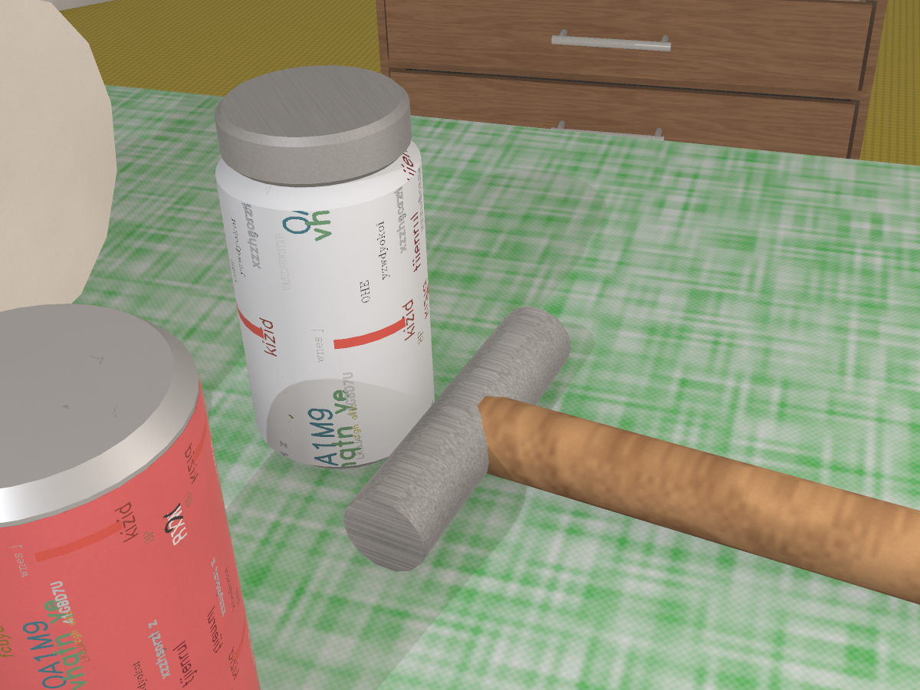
In this image, the depth of the spot at (27, 115) is roughly 0.303 m.
In this image, the depth of the jar at (327, 260) is roughly 0.331 m.
In this image, the depth of the hammer at (612, 476) is roughly 0.346 m.
In this image, the depth of the spot at (601, 419) is roughly 0.400 m.
